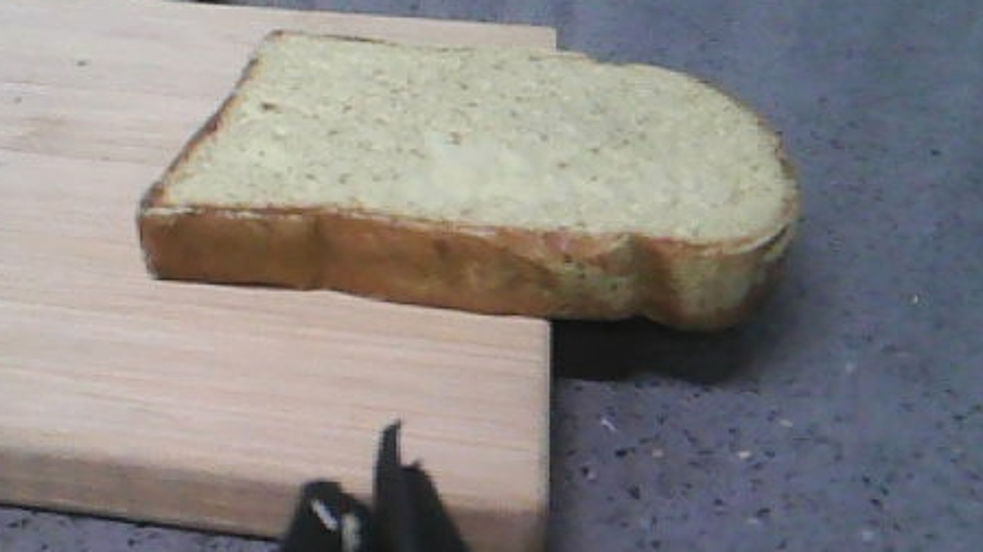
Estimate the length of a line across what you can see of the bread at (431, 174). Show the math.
Actual size ≈ 14.1 cm
Edges: (180, 155), (798, 203)
Size in pixels = sqrt((798 - 180)^2 + (203 - 155)^2) = 620 px
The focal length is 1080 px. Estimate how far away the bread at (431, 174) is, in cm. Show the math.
Distance from the camera = focal length * actual size / size in pixels = 1080 * 14.1 / 620 = 24.6 cm
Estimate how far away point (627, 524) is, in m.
0.202
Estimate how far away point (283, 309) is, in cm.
23.3
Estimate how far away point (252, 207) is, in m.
0.232
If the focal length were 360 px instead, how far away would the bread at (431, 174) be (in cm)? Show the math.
Distance from the camera = focal length * actual size / size in pixels = 360 * 14.1 / 620 = 8.2 cm
